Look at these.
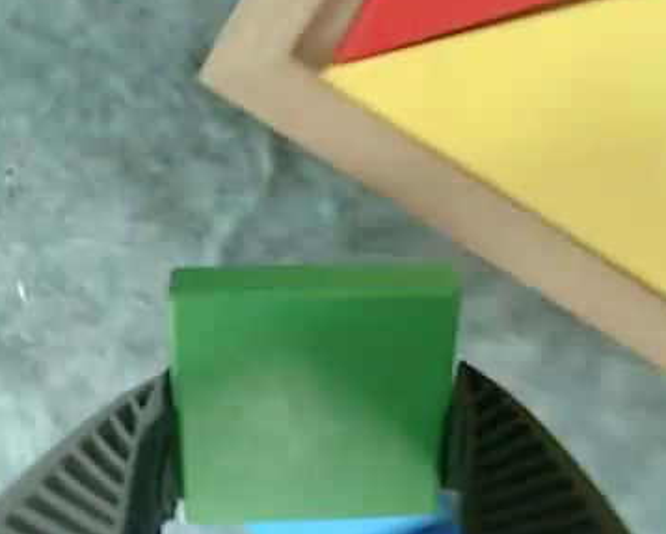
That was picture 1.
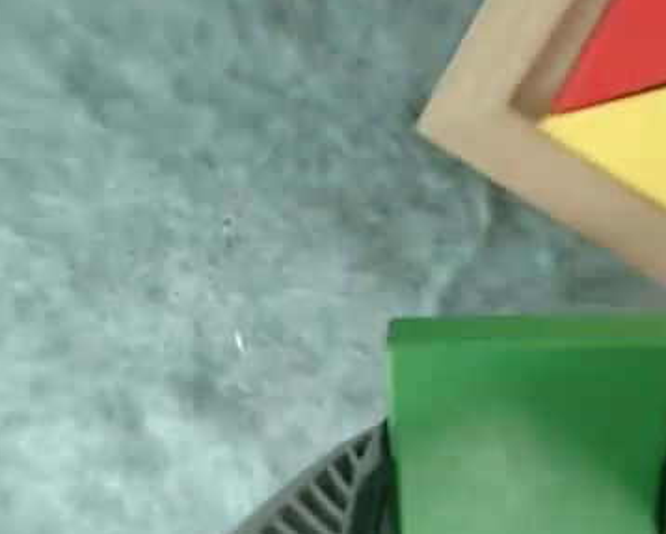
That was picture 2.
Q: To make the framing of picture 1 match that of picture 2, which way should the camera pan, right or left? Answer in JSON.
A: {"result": "left"}
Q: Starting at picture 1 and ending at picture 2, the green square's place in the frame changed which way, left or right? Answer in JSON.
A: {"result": "right"}
